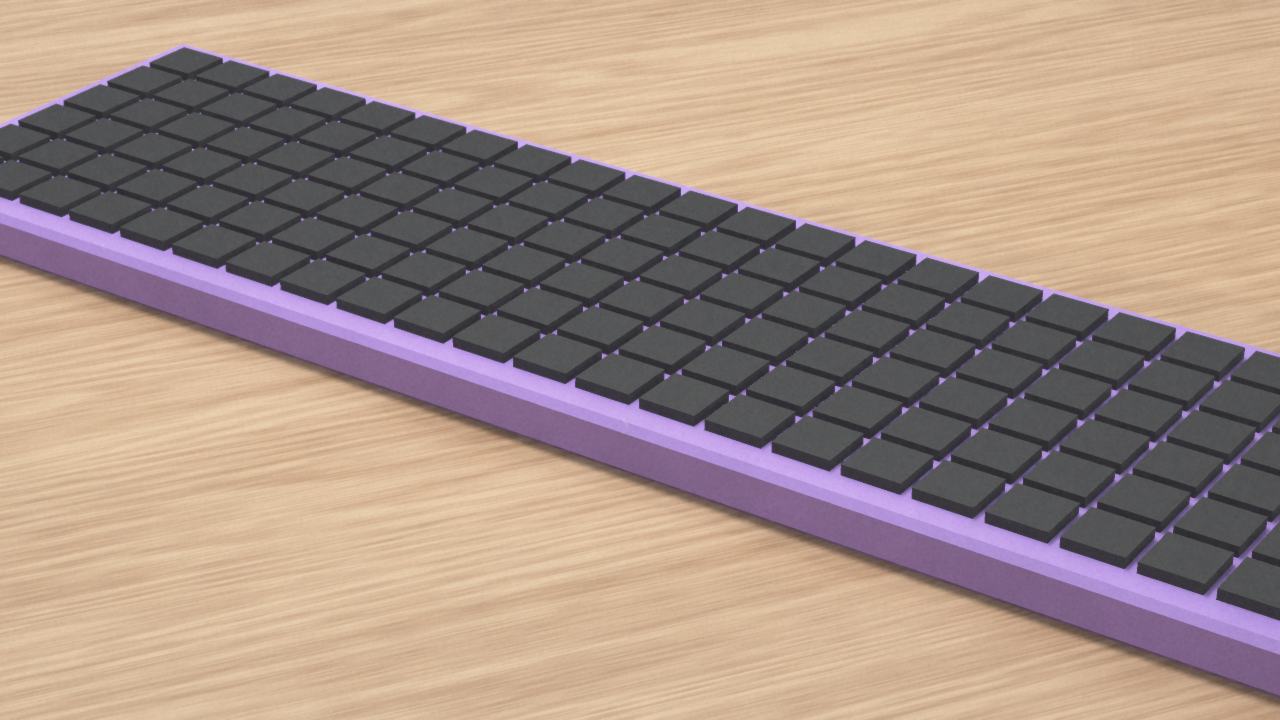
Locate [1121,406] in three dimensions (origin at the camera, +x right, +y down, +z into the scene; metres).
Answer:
(0.117, 0.011, 0.696)

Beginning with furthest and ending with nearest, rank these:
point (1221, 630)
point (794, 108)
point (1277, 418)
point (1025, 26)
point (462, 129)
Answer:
point (1025, 26), point (794, 108), point (462, 129), point (1277, 418), point (1221, 630)

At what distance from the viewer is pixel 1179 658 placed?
624 millimetres

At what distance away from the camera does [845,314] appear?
745mm

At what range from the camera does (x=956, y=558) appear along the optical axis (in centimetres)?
64.9

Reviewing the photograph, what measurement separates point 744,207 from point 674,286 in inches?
2.38

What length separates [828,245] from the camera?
0.776 meters

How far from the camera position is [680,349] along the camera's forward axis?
0.720m

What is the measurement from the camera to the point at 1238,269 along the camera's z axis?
0.805m

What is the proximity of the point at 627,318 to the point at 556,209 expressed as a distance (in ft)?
0.229

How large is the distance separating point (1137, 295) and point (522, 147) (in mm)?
183

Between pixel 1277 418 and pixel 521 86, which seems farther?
pixel 521 86

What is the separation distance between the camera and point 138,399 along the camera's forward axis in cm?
72.9

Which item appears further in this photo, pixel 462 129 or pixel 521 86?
pixel 521 86

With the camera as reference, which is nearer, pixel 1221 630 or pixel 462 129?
pixel 1221 630

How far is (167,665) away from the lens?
62.2cm

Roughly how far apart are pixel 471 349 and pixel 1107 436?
0.528 ft

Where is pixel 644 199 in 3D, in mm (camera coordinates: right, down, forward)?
(1, -45, 801)

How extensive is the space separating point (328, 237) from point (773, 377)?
142 millimetres

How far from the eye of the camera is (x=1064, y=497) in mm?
660

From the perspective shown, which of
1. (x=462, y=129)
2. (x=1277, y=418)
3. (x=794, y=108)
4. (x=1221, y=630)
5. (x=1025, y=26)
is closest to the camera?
(x=1221, y=630)

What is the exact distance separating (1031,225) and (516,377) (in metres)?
0.191

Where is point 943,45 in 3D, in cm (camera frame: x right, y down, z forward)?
(10.2, -10.5, 95.6)
